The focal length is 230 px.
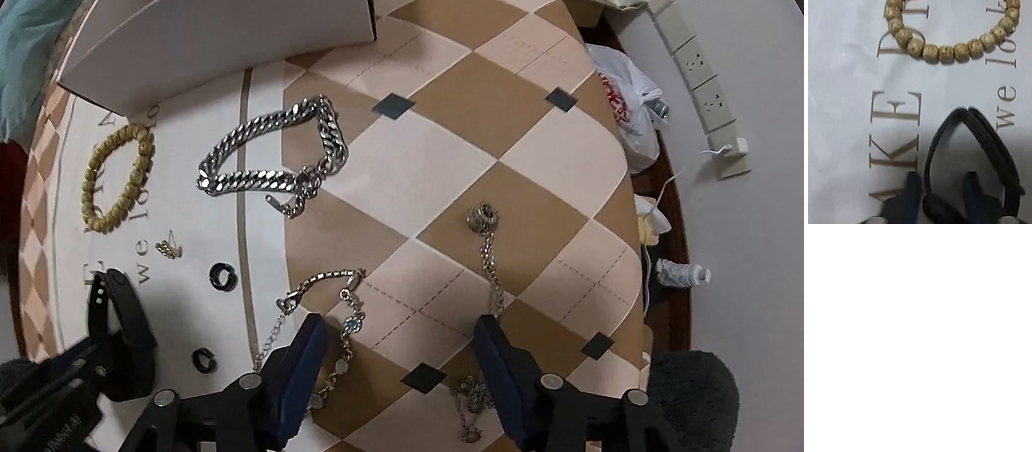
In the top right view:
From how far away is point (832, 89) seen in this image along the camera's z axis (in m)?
0.131

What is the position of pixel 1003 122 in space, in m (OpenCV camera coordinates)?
(0.047, 0.006, 0.127)

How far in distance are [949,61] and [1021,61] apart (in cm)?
4.4

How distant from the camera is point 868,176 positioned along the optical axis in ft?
0.419

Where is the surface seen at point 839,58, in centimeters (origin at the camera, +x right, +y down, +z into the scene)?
(-4.8, -3.2, 13.2)

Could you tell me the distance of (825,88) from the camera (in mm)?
131

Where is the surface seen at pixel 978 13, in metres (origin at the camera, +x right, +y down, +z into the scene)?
(0.035, -0.061, 0.130)

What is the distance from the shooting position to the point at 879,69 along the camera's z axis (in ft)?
0.428

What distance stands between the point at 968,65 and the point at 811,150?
106mm

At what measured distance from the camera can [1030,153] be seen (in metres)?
0.125

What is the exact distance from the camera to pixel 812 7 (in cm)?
13.5

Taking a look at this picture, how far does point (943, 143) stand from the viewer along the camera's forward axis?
0.127m

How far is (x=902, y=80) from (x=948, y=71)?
2.6 centimetres

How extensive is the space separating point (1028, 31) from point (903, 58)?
8.0 cm

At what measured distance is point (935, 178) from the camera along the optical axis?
127 millimetres

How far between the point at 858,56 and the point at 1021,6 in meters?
0.108

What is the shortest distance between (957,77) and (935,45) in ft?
0.072

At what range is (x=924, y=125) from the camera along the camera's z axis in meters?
0.128
